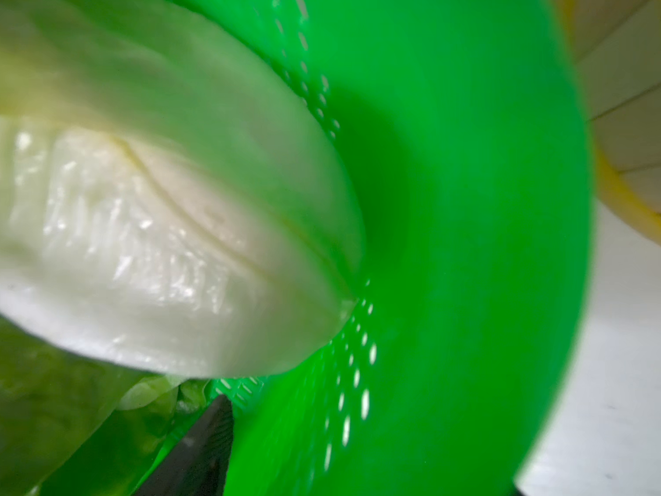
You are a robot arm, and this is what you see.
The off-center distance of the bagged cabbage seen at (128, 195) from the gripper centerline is 4.2 centimetres to the left.
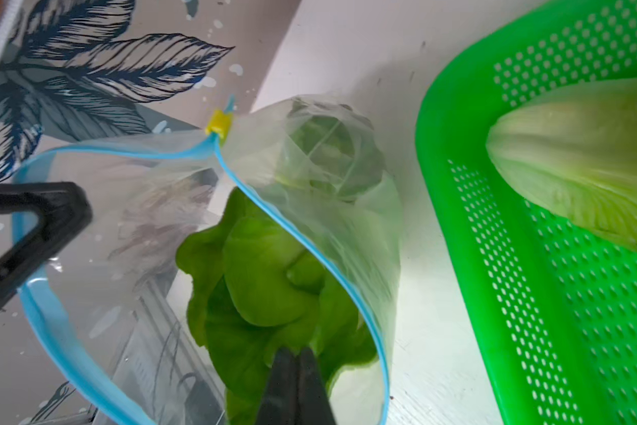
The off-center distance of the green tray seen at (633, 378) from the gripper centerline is 23.1 centimetres to the right.
